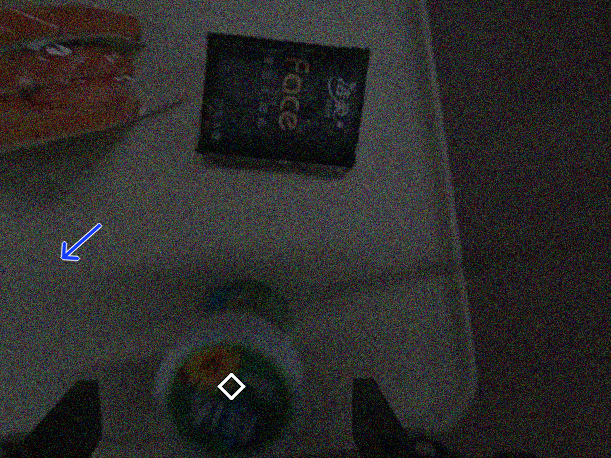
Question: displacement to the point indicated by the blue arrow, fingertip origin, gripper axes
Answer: Left 97 millimetres, then up 31 millimetres, then forward 84 millimetres

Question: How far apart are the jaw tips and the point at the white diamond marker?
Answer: 5 millimetres

